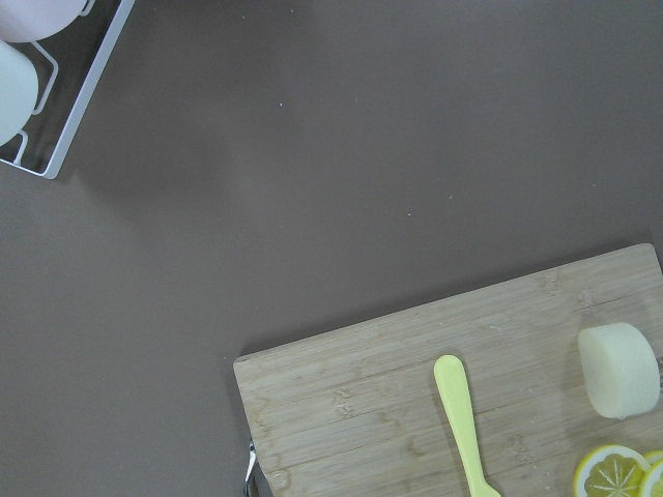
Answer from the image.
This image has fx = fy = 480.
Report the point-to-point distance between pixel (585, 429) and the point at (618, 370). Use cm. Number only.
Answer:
6.2
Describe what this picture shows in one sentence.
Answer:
A grey-brown surface seen from above holds a wooden cutting board with a yellow-green utensil, a whitish chunk and lemon slices on it, while part of a rack with pale round dishes shows in the top left corner.
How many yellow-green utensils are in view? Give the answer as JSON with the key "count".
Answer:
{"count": 1}
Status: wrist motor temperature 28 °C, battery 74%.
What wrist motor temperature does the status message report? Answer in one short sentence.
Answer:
The wrist motor temperature is 28 °C.
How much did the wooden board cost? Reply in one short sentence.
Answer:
I can't tell the board's price from the photo.
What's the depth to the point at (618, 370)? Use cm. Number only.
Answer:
32.1
